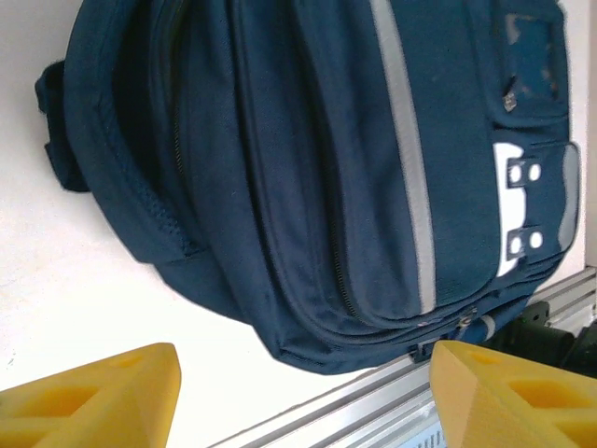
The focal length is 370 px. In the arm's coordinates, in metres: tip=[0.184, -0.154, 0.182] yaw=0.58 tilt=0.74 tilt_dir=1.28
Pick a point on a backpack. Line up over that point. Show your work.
Backpack: at (347, 175)
Spot straight below the gripper: (163, 279)
Gap right in the picture ≈ 0.072 m
Gap up in the picture ≈ 0.057 m
Picture right, in the arm's axes = (cos(yaw), sin(yaw)) = (cos(0.58), sin(0.58)) = (0.836, 0.548)
Picture up, in the arm's axes = (-sin(yaw), cos(yaw)) = (-0.548, 0.836)
Move = gap right · picture right + gap up · picture up = 0.072 · (0.836, 0.548) + 0.057 · (-0.548, 0.836) = (0.029, 0.087) m
Goal = tip + move = (0.184, -0.154) + (0.029, 0.087) = (0.213, -0.067) m
Distance to move = √(0.029² + 0.087²) = 0.092 m
Lined up before the move (within 0.02 m)? 0.092 ≥ 0.02, so no
